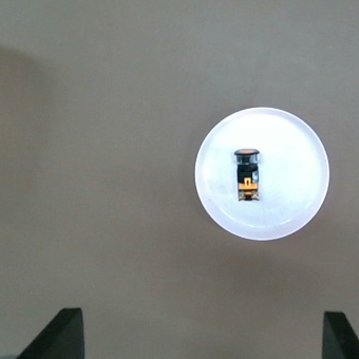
### If the gripper were to line up with the orange switch at (247,174), would it shift left or right?
right

### How far is the orange switch at (247,174) displaced vertically from the end effector's aim, in the end effector frame? [inches] Leave out the unit. Use signs: + is down.
-0.5

### Is the pink plate at (294,194) on the gripper's line, within 1.6 inches?
no

### How far should I advance the hand so its fingertips are level with the pink plate at (294,194)? [inches] Leave out the unit.
16.3

